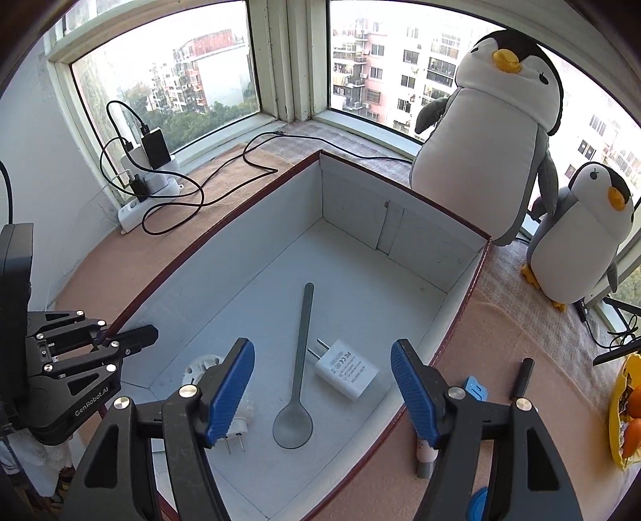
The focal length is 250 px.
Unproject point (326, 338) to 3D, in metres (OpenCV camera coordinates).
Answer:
(0.005, 0.059, 0.237)

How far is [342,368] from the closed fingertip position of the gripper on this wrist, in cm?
8.2

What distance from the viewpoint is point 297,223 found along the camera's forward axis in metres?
0.279

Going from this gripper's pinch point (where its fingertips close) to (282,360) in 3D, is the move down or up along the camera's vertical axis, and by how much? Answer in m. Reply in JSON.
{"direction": "down", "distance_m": 0.042}

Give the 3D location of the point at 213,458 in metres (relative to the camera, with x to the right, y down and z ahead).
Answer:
(-0.103, 0.171, 0.172)

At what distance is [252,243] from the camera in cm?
23.4

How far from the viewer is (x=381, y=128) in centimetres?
43.0

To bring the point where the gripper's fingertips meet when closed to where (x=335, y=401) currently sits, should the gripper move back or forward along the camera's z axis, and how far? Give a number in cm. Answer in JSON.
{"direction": "forward", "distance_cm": 7.6}

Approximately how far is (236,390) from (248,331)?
0.160 m

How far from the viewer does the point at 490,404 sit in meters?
0.066

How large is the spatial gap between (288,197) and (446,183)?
0.194m

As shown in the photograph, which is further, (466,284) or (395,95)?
(395,95)

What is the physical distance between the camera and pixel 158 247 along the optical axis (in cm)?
30.3

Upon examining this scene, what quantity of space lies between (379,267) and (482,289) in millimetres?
138

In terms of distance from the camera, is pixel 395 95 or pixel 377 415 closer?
pixel 377 415

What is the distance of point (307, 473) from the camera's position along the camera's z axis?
169 millimetres

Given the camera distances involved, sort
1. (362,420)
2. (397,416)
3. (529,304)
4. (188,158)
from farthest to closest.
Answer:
(188,158), (529,304), (362,420), (397,416)

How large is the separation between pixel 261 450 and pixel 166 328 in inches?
5.55

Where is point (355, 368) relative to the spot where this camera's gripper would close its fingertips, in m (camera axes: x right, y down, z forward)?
(0.028, 0.040, 0.070)

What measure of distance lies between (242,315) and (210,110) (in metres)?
0.442

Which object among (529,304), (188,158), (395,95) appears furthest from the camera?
(188,158)

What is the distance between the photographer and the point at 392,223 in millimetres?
243

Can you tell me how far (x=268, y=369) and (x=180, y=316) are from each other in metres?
0.097

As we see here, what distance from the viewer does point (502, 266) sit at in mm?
281

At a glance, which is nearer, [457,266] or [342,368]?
[342,368]

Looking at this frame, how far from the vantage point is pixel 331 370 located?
19.8 cm

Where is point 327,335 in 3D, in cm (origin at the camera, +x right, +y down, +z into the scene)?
(0.6, 5.6, 23.8)
